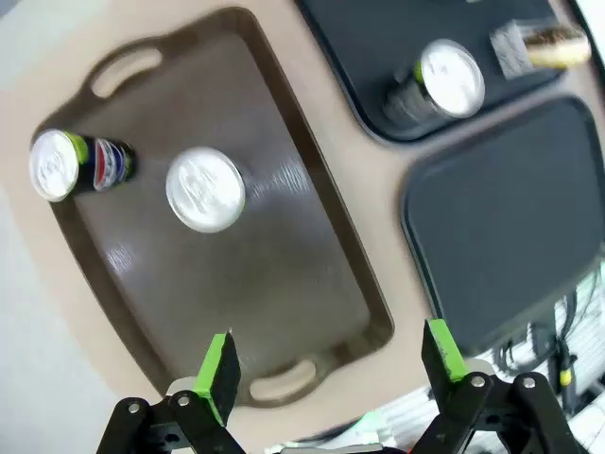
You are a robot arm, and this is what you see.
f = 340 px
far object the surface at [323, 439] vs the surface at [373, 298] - the surface at [323, 439]
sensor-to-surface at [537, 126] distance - 13.5in
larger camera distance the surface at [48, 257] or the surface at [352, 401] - the surface at [352, 401]
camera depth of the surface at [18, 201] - 12.6in
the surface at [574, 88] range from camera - 13.3in
